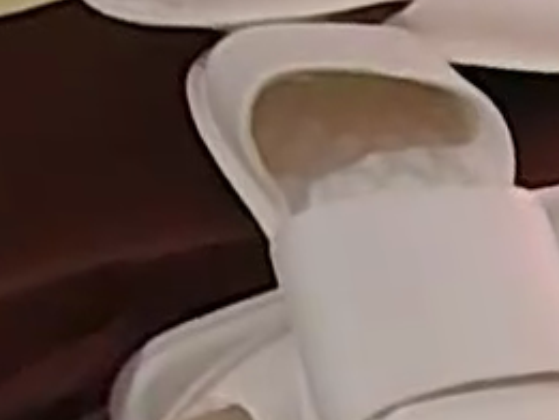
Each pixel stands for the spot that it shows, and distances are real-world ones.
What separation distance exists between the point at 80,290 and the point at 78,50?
6.72 inches

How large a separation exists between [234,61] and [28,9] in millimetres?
124

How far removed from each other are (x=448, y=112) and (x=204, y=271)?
0.103m

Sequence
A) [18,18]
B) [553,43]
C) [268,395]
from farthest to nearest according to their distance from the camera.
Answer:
1. [18,18]
2. [553,43]
3. [268,395]

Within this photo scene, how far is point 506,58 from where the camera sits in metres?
0.580

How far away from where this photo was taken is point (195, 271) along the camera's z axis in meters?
0.531

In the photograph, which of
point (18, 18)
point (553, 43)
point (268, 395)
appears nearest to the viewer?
point (268, 395)

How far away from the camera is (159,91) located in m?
0.646

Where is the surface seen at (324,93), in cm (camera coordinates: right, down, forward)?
(1.6, -4.2, 53.5)

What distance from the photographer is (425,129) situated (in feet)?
1.750

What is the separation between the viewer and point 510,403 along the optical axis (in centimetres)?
44.0

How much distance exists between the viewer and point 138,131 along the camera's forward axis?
0.678 meters

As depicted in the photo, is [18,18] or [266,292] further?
[18,18]

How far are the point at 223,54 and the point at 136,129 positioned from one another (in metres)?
0.112

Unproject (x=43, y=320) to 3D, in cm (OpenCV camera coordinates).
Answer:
(-8.0, 3.8, 51.7)

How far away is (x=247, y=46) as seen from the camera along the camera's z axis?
571 mm

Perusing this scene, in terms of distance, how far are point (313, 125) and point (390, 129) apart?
0.028 meters

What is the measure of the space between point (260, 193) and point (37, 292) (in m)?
0.087

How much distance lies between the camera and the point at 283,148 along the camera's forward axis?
0.531 metres

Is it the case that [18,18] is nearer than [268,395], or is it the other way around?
[268,395]

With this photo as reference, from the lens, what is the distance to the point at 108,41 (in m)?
0.653

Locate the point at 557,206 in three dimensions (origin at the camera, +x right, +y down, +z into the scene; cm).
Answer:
(10.7, -0.1, 56.4)
